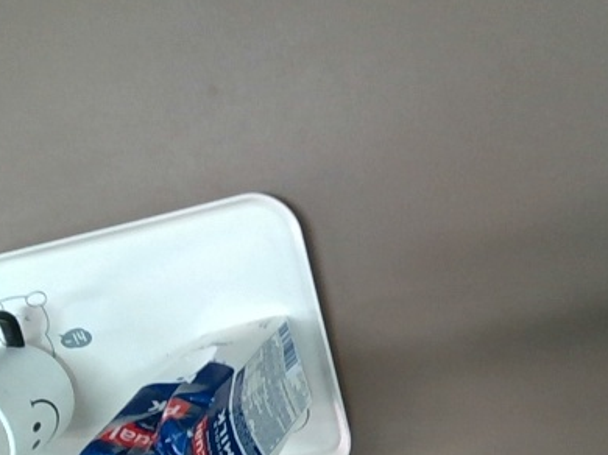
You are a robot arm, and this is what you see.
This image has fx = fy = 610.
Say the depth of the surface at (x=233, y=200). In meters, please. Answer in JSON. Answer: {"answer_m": 0.426}
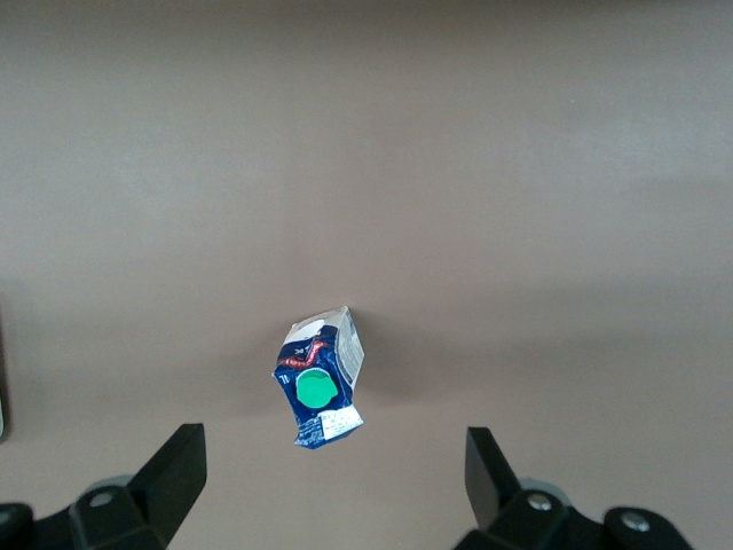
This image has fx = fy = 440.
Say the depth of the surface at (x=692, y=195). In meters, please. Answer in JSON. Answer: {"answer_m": 0.548}
